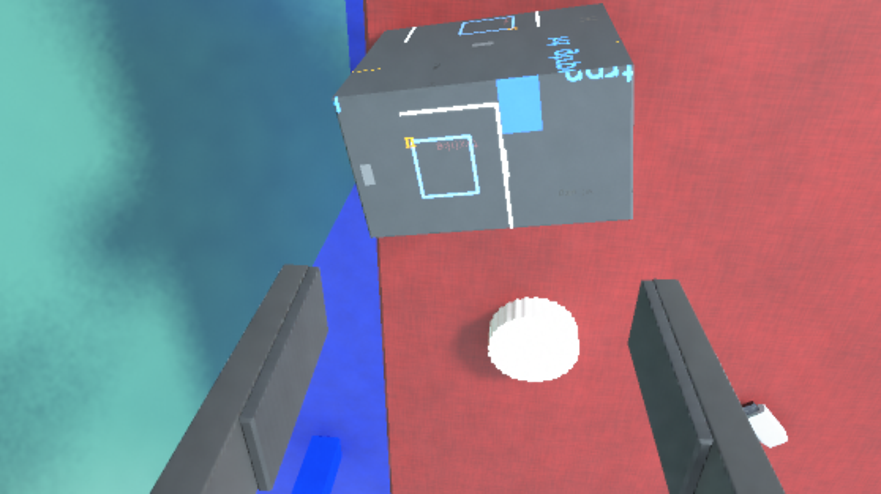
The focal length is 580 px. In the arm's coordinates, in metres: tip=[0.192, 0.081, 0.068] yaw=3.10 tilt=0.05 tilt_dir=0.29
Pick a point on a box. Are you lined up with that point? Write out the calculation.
Box: at (491, 123)
Going straight down, the gripper lands at: (493, 163)
Gap right in the image ≈ -0.002 m
Gap up in the image ≈ 0.013 m
Image right, in the arm's axes = (cos(yaw), sin(yaw)) = (cos(3.10), sin(3.10)) = (-0.999, 0.042)
Image up, in the arm's axes = (-sin(yaw), cos(yaw)) = (-0.042, -0.999)
Move = gap right × image right + gap up × image up = -0.002 × (-0.999, 0.042) + 0.013 × (-0.042, -0.999) = (0.001, -0.013) m
New position = tip + move = (0.192, 0.081) + (0.001, -0.013) = (0.193, 0.068) m
Length of the move = √(0.001² + (-0.013)²) = 0.013 m
Lined up (within 0.02 m)? 0.013 < 0.02, so yes
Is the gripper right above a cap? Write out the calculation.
Cap: at (532, 340)
Going straight down, the gripper lands at: (493, 163)
Gap right in the image ≈ 0.022 m
Gap up in the image ≈ -0.131 m
Image right, in the arm's axes = (cos(yaw), sin(yaw)) = (cos(3.10), sin(3.10)) = (-0.999, 0.042)
Image up, in the arm's axes = (-sin(yaw), cos(yaw)) = (-0.042, -0.999)
Move = gap right × image right + gap up × image up = 0.022 × (-0.999, 0.042) + (-0.131) × (-0.042, -0.999) = (-0.016, 0.132) m
New position = tip + move = (0.192, 0.081) + (-0.016, 0.132) = (0.176, 0.213) m
Length of the move = √((-0.016)² + 0.132²) = 0.133 m
Lined up (within 0.02 m)? 0.133 ≥ 0.02, so no
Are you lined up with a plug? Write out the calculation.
Plug: at (764, 425)
Going straight down, the gripper lands at: (493, 163)
Gap right in the image ≈ 0.156 m
Gap up in the image ≈ -0.192 m
Image right, in the arm's axes = (cos(yaw), sin(yaw)) = (cos(3.10), sin(3.10)) = (-0.999, 0.042)
Image up, in the arm's axes = (-sin(yaw), cos(yaw)) = (-0.042, -0.999)
Move = gap right × image right + gap up × image up = 0.156 × (-0.999, 0.042) + (-0.192) × (-0.042, -0.999) = (-0.148, 0.198) m
New position = tip + move = (0.192, 0.081) + (-0.148, 0.198) = (0.044, 0.279) m
Length of the move = √((-0.148)² + 0.198²) = 0.247 m
Lined up (within 0.02 m)? 0.247 ≥ 0.02, so no
